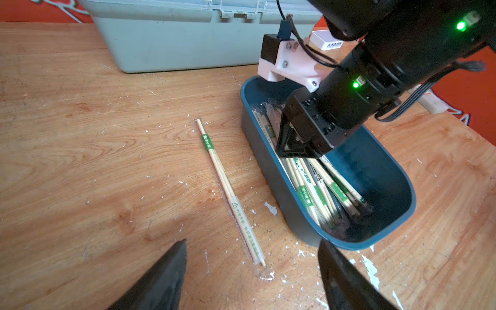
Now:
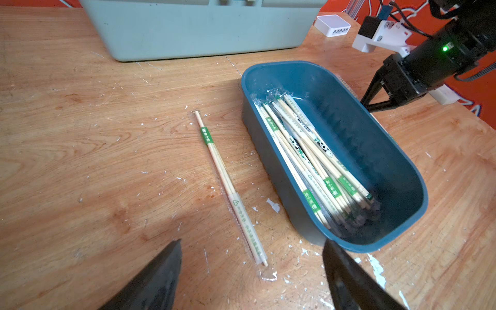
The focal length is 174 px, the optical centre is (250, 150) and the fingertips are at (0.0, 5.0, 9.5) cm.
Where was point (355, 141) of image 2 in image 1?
[349, 148]
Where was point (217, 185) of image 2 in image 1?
[217, 189]
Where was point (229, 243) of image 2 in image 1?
[229, 244]
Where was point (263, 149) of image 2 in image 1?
[261, 155]
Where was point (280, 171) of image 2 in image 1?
[277, 176]
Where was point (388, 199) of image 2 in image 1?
[380, 201]
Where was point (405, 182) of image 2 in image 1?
[395, 185]
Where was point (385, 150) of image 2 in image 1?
[376, 155]
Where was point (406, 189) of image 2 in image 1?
[396, 191]
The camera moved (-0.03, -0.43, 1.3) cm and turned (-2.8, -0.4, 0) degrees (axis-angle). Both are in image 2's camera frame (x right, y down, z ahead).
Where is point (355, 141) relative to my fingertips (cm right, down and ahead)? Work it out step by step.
In image 1: (349, 148)
Lens distortion: small
Without the rotation = (349, 148) rotated by (2.8, 0.4, 0) degrees = (351, 139)
Shift in x = 351 − 355 = -4 px, too small to triangulate
Estimated depth ≈ 26.6 cm
Right of the camera ≈ 16.2 cm
Down from the camera ≈ -1.2 cm
Offset = (right, down, depth) − fingertips = (16.2, -1.2, 26.6) − (0.0, 5.0, 9.5) = (16.2, -6.2, 17.1) cm
Would the fingertips close on that exact spot? no
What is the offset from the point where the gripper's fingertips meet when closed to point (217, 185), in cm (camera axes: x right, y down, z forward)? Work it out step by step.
In image 1: (217, 189)
Lens distortion: small
Without the rotation = (217, 189) rotated by (2.8, 0.4, 0) degrees = (219, 180)
Shift in y = 180 − 185 = -5 px, too small to triangulate
Estimated depth ≈ 21.3 cm
Right of the camera ≈ -4.0 cm
Down from the camera ≈ 4.1 cm
Offset = (right, down, depth) − fingertips = (-4.0, 4.1, 21.3) − (0.0, 5.0, 9.5) = (-4.0, -0.9, 11.8) cm
Would the fingertips close on that exact spot? no
